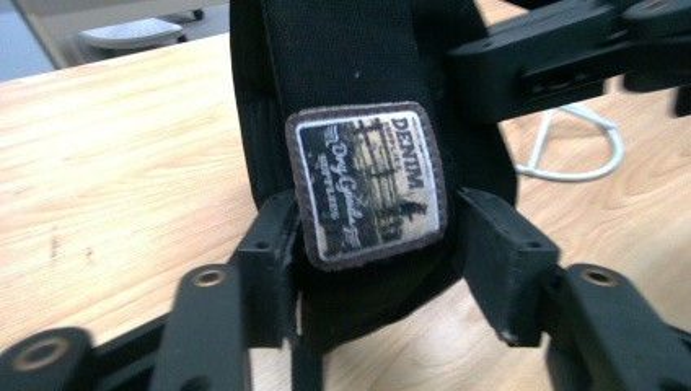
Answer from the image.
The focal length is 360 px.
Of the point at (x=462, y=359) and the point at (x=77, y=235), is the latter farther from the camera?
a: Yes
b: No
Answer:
a
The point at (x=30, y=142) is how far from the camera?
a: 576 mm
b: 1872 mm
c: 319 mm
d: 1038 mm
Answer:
c
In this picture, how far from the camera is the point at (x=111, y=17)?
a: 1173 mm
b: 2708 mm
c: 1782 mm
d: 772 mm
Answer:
a
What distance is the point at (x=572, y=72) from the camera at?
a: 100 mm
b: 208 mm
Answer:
a
